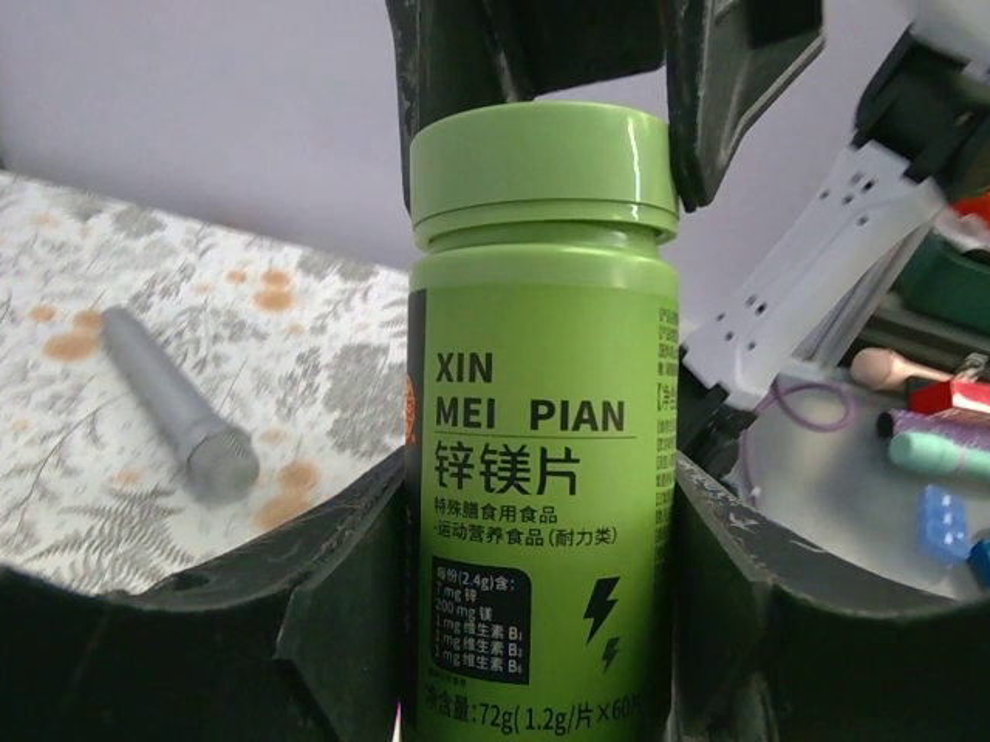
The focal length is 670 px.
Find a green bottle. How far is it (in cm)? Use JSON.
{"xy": [542, 300], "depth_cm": 9.9}
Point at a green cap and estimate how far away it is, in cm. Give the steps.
Position in the image: (546, 161)
Opposite edges: (411, 175), (671, 169)
Size in pixels = √((671 - 411)² + (175 - 169)²) = 260 px
True size ≈ 4.3 cm
Depth = focal length × true size / size in pixels = 670 × 4.3 / 260 = 11.1 cm
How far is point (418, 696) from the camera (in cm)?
10.8
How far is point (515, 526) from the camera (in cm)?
9.9
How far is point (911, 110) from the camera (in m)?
0.42
